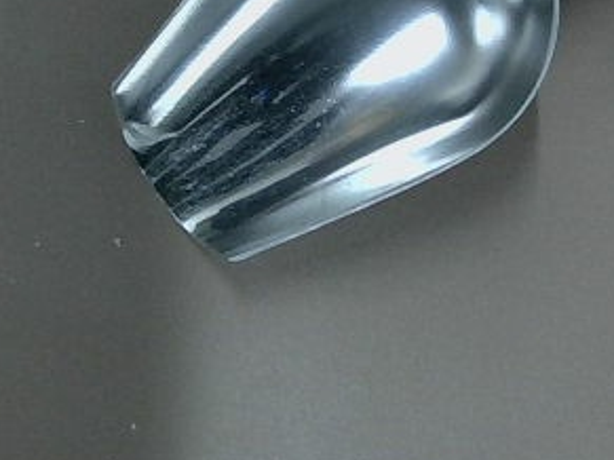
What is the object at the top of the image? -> It is a shiny metal scoop.
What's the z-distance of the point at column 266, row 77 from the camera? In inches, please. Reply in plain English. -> The distance from the camera to the point at column 266, row 77 comes out to 11.8 inches.
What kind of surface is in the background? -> A plain, grey-brown flat surface
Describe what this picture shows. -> A shiny, curved metal scoop with scratches near its end lies on a plain grey-brown surface with a few tiny specks on it.
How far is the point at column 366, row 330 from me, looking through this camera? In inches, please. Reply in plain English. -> The camera sees the point at column 366, row 330 at a depth of 13.0 inches.
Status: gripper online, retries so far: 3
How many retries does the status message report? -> 3 retries
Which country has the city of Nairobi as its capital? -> Kenya
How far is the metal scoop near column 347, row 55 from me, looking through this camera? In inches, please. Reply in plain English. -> The distance from the camera to the metal scoop near column 347, row 55 comes out to 11.7 inches.
